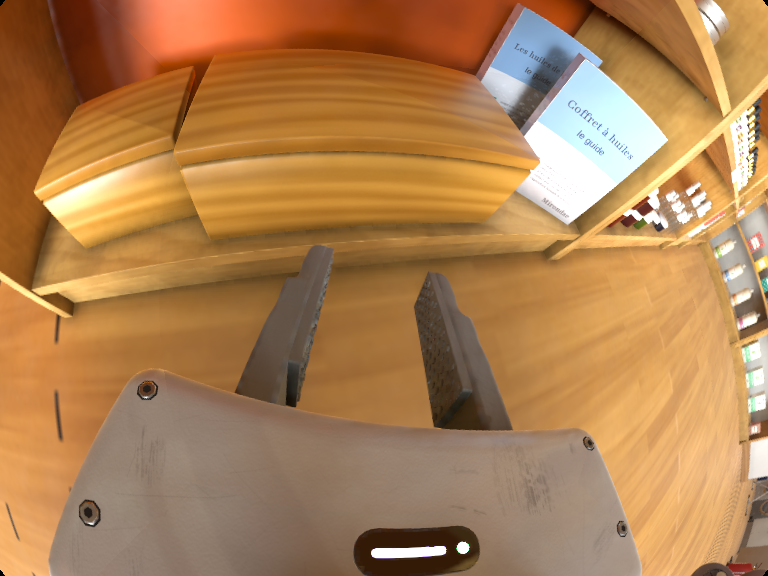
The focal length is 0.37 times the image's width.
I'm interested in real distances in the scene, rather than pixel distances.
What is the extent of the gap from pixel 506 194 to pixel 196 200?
0.942 ft

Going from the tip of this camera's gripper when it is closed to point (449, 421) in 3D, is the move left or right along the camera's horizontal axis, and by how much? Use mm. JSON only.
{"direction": "right", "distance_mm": 25}

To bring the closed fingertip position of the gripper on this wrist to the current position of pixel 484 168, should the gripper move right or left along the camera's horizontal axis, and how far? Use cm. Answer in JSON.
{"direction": "right", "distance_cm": 9.2}

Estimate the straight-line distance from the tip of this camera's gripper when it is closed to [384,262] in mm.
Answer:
224

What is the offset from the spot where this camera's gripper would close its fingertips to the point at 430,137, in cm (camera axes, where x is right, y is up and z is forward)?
(3.8, 10.1, 4.3)

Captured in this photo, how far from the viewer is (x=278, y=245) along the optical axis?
0.803ft

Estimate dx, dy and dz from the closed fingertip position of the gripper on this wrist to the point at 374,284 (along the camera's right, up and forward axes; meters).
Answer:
(-0.008, -0.006, 0.210)

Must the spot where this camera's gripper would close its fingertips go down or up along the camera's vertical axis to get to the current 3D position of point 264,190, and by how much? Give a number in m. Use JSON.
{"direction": "up", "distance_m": 0.063}

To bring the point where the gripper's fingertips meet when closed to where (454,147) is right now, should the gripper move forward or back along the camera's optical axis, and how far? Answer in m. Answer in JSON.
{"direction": "forward", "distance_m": 0.049}

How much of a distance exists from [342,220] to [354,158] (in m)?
0.078

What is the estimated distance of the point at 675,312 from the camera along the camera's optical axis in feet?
1.999

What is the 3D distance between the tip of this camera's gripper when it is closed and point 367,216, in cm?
12.9

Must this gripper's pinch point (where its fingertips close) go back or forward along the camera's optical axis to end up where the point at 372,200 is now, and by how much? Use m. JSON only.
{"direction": "forward", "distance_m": 0.094}

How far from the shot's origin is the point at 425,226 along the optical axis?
0.296m

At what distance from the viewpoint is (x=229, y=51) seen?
0.251 meters

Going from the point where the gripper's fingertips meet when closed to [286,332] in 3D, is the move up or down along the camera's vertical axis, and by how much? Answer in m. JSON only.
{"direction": "down", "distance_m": 0.022}

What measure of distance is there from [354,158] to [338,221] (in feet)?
0.260

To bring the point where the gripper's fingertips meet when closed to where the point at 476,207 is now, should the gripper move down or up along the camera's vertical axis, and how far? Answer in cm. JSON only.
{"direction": "up", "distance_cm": 7.6}

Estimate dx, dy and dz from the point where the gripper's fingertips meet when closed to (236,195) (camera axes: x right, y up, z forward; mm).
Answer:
(-106, 59, 42)

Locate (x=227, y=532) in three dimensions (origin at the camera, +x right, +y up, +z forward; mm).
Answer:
(-20, -32, 23)
